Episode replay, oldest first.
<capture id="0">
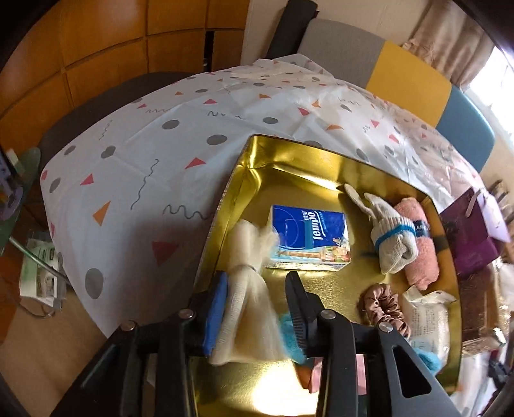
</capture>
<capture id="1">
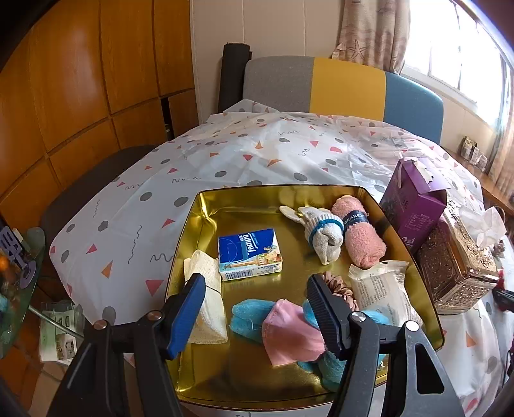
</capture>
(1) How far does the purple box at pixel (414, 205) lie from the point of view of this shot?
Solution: 18.9 cm
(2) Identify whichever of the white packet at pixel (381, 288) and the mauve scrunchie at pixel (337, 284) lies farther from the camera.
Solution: the mauve scrunchie
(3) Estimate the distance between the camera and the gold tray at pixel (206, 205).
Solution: 30.9 cm
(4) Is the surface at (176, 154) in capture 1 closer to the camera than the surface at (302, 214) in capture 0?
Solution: nope
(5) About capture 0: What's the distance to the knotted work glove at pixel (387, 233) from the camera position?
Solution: 16.5 cm
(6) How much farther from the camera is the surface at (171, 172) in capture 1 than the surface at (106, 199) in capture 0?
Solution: 26.1 cm
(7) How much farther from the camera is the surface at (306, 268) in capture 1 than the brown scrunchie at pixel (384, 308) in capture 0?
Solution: 9.2 cm
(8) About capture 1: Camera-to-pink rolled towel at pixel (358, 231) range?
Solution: 23.7 cm
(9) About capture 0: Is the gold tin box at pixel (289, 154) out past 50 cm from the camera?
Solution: nope
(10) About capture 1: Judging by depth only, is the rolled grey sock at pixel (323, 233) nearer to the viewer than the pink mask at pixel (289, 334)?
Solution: nope
